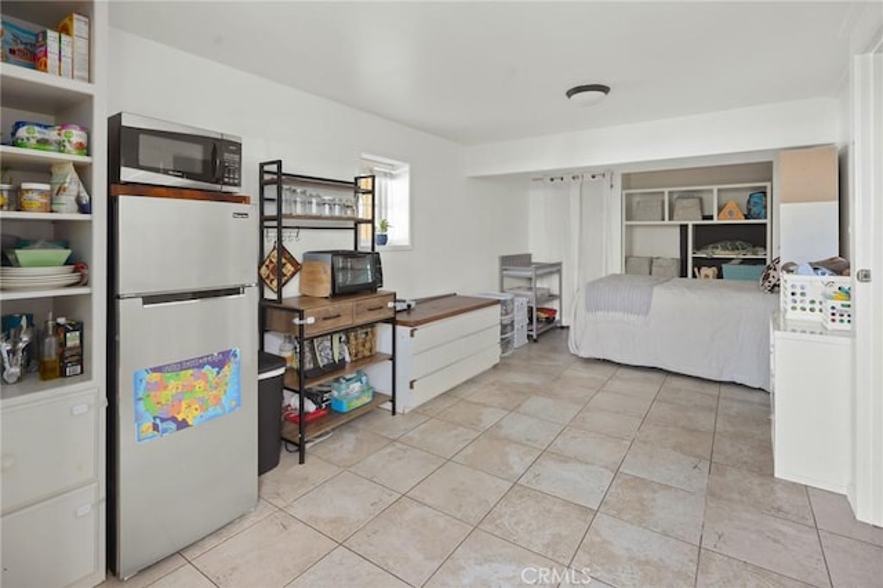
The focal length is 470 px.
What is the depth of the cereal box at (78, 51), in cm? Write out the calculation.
Edges: (74, 12), (75, 79)
Physical span: about 23.9 cm
Span in the image = sqrt((75 - 74)^2 + (79 - 12)^2) = 67 px
Distance = focal length * physical span / span in the image = 470 * 23.9 / 67 = 167.7 cm
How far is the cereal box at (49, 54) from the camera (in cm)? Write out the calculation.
Edges: (48, 29), (47, 73)
Physical span: about 15.3 cm
Span in the image = sqrt((48 - 47)^2 + (73 - 29)^2) = 44 px
Distance = focal length * physical span / span in the image = 470 * 15.3 / 44 = 163.4 cm
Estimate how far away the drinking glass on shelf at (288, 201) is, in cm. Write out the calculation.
Edges: (288, 185), (287, 214)
Physical span: about 18.6 cm
Span in the image = sqrt((288 - 287)^2 + (214 - 185)^2) = 29 px
Distance = focal length * physical span / span in the image = 470 * 18.6 / 29 = 301.4 cm
